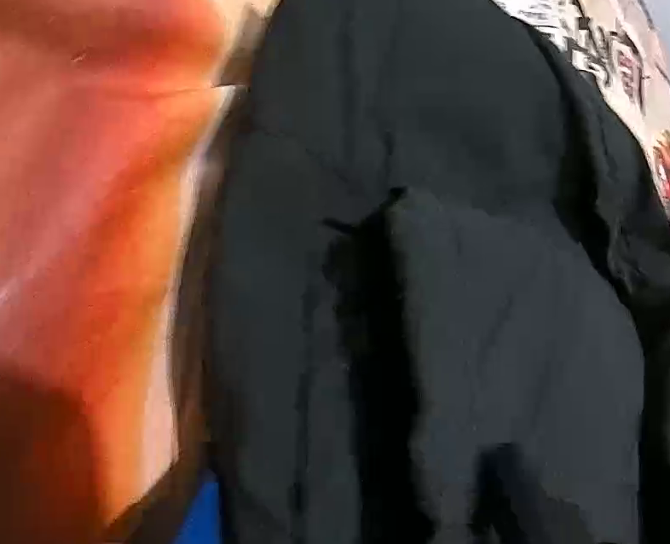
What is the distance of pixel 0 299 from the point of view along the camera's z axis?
8.3 cm

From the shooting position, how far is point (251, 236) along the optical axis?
10.9cm

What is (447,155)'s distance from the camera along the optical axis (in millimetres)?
140

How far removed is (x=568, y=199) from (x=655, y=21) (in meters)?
1.583

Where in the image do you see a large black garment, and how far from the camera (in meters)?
(446, 250), 0.110 meters

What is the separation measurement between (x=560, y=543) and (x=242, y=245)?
82 millimetres

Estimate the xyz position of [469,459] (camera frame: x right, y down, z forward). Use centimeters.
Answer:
(2.6, 3.6, 9.3)

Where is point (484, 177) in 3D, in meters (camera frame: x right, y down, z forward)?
(0.043, -0.028, 0.146)

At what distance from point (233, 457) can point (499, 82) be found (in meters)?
0.126

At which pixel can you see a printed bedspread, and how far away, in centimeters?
[46, 132], 9.6 centimeters

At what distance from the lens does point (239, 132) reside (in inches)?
4.67

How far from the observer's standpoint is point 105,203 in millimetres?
104

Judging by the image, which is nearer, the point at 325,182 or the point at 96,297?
the point at 96,297

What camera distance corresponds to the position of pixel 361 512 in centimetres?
9.2

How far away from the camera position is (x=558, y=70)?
5.93 inches

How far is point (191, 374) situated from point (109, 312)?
0.074 feet

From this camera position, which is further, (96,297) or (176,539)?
(96,297)

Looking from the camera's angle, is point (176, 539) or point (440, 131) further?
point (440, 131)

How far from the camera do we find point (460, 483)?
3.57 inches
